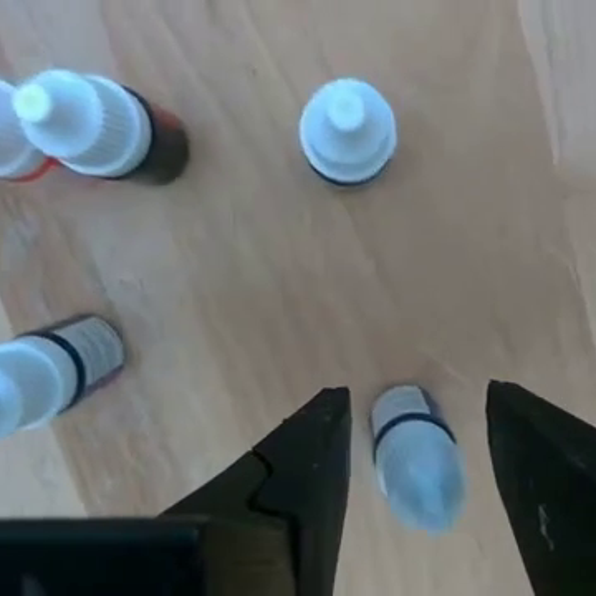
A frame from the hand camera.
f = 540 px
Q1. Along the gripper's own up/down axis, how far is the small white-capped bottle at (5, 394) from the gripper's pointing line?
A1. Up by 8 mm

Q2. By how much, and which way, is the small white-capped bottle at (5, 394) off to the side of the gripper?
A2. Left by 74 mm

